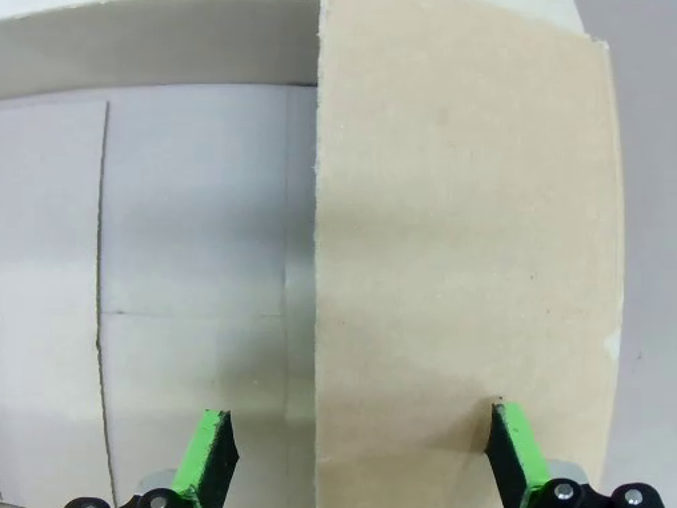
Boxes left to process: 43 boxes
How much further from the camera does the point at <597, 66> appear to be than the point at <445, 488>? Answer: Around 24 millimetres deeper.
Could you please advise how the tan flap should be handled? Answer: Grip it gently by its edge and fold it along its crease so the cardboard doesn't bend or tear.
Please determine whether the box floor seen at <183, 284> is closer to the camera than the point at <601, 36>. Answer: Yes.
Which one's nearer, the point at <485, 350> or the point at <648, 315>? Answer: The point at <485, 350> is closer.
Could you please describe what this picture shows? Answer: Two green-and-black gripper fingers reach over what looks like an open, empty cardboard box with a pale interior and a tan flap on the right.
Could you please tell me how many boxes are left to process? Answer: There are 43 boxes left to process.
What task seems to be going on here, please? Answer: Possibly opening or closing a cardboard box
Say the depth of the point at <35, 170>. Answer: Around 230 millimetres.
